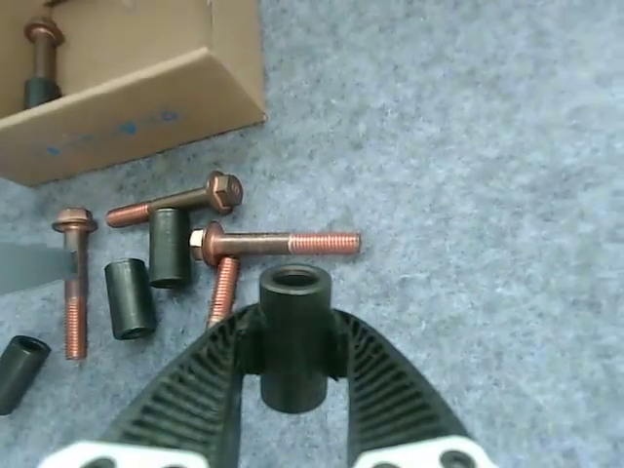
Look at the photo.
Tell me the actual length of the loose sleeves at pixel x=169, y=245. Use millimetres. ~37 mm
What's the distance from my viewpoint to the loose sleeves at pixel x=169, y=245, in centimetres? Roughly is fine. ~20 cm
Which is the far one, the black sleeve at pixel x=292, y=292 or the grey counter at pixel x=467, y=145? the grey counter
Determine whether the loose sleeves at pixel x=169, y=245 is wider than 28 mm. nope
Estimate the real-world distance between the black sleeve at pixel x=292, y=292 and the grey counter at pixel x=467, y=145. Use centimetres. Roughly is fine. ~12 cm
